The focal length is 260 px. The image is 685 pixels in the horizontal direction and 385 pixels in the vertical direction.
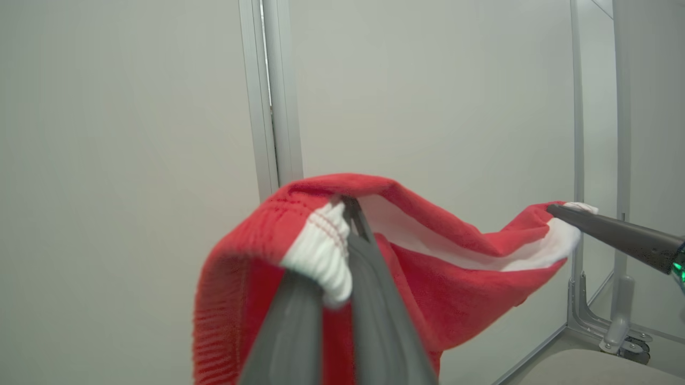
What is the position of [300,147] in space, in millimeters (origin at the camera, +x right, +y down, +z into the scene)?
(-64, -53, 390)

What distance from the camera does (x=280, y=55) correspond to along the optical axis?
14.52 inches

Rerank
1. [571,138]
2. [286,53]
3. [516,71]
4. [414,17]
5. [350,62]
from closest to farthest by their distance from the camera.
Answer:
[286,53] < [350,62] < [414,17] < [516,71] < [571,138]

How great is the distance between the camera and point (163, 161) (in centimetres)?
30.6

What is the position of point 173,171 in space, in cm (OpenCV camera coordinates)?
(-20.5, -1.4, 31.1)

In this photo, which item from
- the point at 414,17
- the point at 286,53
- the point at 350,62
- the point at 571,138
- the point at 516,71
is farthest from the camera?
the point at 571,138

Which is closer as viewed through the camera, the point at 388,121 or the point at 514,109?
the point at 388,121

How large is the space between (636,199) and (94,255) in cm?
128.4

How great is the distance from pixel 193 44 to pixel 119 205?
20.7 centimetres

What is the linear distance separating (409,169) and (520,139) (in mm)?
401

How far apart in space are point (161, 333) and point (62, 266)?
0.13m

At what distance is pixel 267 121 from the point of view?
0.37 meters

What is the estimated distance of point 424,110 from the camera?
51.1 cm

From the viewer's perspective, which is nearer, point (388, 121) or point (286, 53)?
point (286, 53)

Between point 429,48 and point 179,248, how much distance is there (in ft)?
1.75

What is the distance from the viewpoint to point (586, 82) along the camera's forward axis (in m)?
0.81

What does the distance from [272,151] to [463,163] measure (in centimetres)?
41.7

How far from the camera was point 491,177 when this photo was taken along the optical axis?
0.63 meters

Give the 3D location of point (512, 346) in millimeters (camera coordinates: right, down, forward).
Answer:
(467, 454, 711)

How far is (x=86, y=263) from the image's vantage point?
272mm

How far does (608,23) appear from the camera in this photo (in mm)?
830

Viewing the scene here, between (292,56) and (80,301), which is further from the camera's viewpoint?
(292,56)

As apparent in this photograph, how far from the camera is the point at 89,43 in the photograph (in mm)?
262
